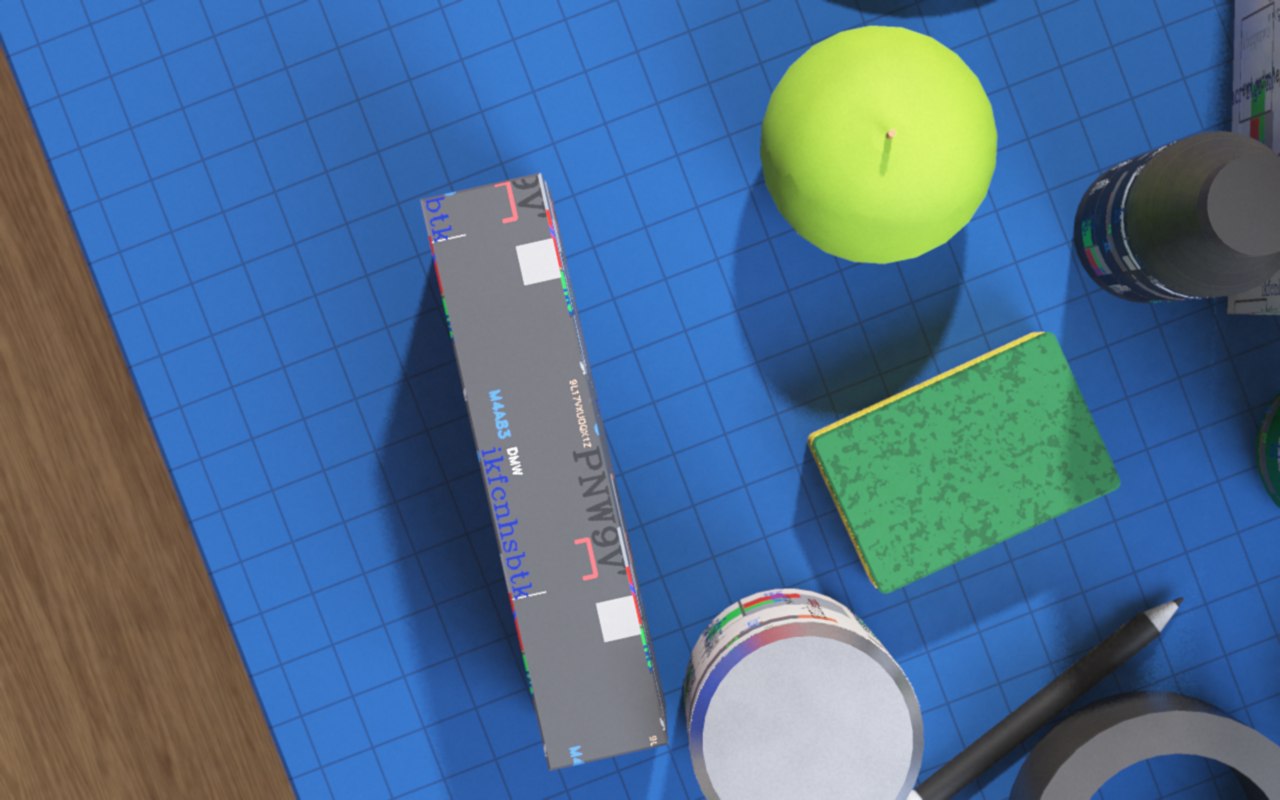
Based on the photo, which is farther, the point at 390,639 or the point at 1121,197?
the point at 390,639

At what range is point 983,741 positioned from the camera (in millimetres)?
836

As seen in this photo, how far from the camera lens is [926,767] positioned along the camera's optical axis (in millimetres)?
845

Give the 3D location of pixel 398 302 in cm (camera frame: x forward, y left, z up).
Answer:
(84.2, 8.7, 3.5)

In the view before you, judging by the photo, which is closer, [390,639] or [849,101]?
[849,101]

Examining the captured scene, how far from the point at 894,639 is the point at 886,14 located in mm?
225

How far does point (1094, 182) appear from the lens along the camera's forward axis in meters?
0.835

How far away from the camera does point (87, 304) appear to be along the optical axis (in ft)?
5.307

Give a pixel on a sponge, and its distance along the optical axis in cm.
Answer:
(964,461), 81.2 cm

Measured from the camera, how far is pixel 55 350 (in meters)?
1.618

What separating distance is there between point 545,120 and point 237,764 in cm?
89.4

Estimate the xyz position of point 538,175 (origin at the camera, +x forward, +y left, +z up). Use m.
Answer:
(0.752, 0.033, 0.072)

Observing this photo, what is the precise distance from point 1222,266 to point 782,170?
15.2 cm

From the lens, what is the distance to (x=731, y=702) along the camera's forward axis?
2.410 ft

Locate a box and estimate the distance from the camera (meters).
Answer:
(547, 470), 0.754 meters

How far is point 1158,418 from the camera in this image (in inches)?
33.17

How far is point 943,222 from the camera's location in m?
0.782

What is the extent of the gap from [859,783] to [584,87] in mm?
270
